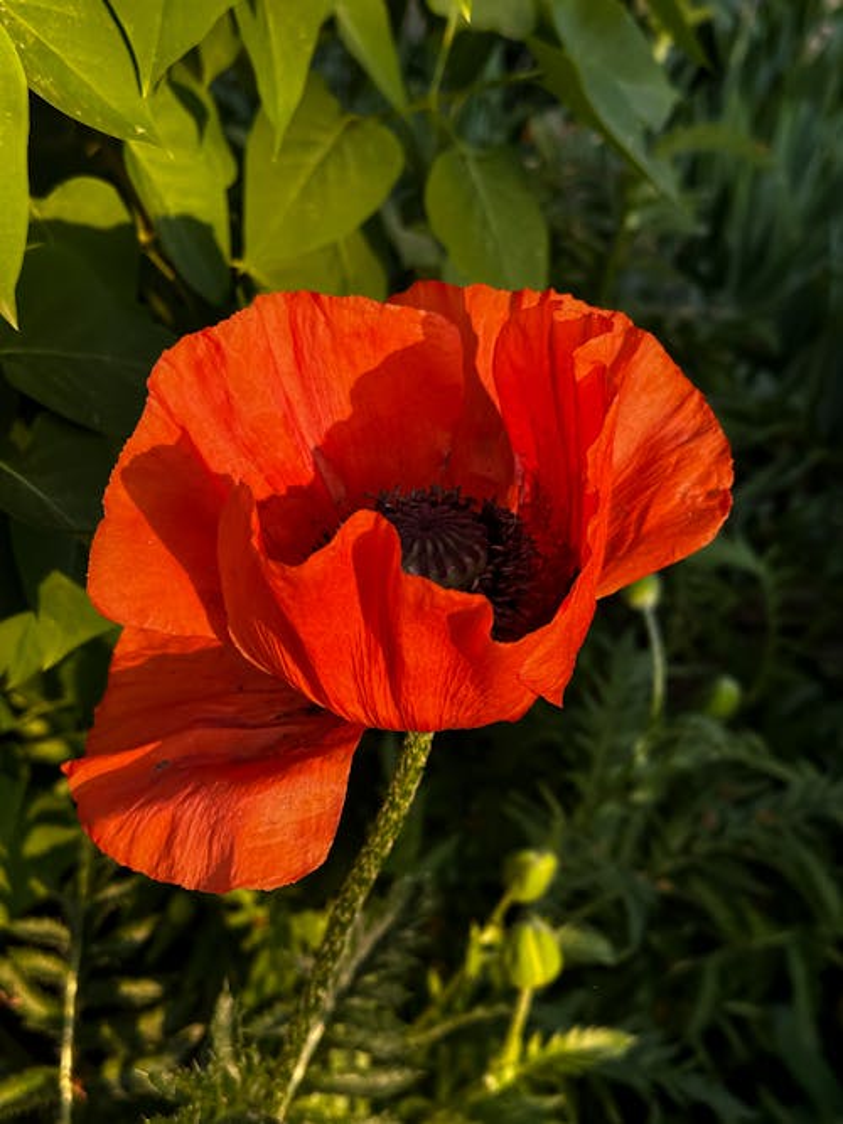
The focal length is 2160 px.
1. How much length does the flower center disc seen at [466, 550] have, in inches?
1.4
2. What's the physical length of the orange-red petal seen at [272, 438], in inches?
3.0
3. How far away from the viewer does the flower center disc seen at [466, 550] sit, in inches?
15.1
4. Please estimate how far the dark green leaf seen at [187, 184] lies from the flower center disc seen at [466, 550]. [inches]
4.1
